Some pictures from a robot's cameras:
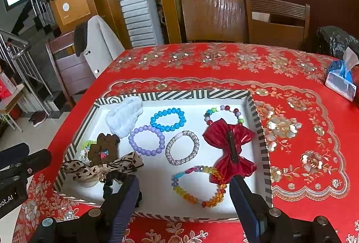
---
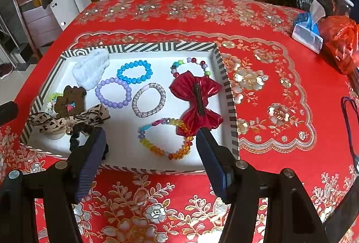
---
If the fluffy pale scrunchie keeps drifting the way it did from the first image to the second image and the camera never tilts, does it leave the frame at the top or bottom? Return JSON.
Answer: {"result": "top"}
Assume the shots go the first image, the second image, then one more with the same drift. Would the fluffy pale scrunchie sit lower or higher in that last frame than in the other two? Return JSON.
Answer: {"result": "higher"}
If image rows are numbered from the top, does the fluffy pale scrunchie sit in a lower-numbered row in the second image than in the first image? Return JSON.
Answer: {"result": "yes"}
